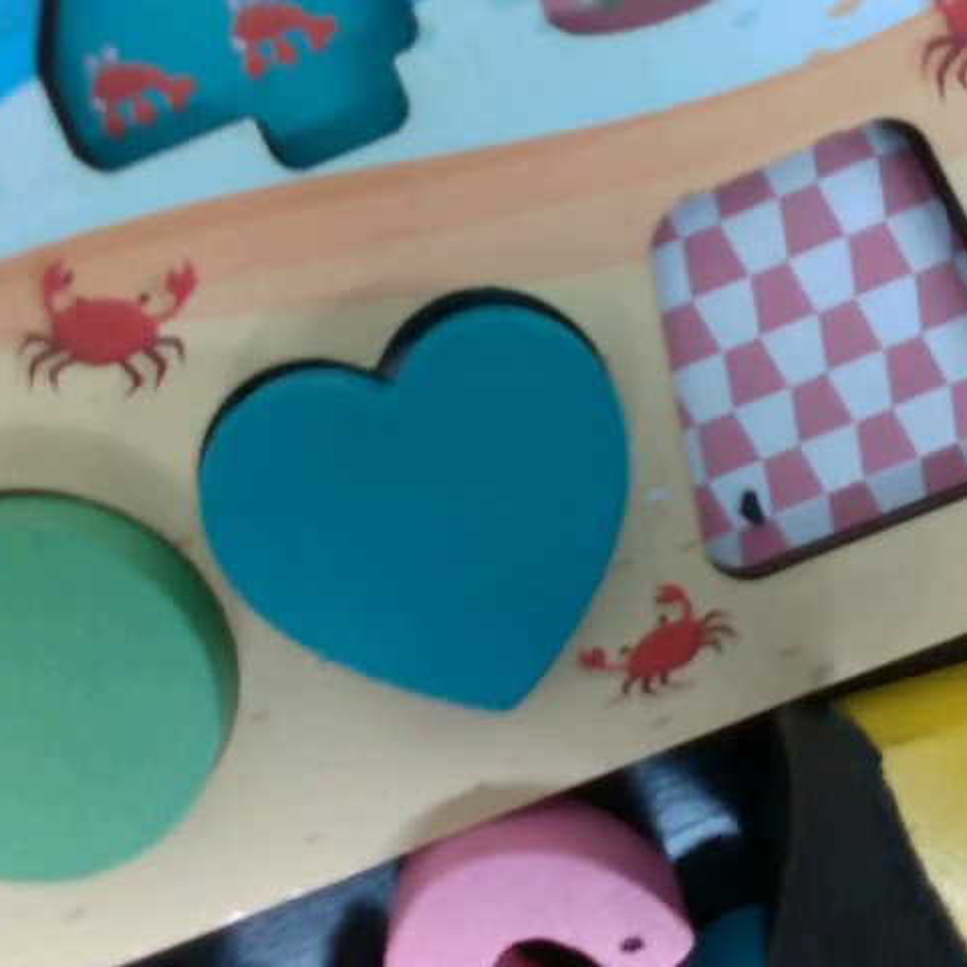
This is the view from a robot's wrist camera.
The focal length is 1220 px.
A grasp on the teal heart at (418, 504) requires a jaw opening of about 3.4cm.
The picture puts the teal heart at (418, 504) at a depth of 10.3cm.
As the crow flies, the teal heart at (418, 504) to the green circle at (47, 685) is 3.5cm.
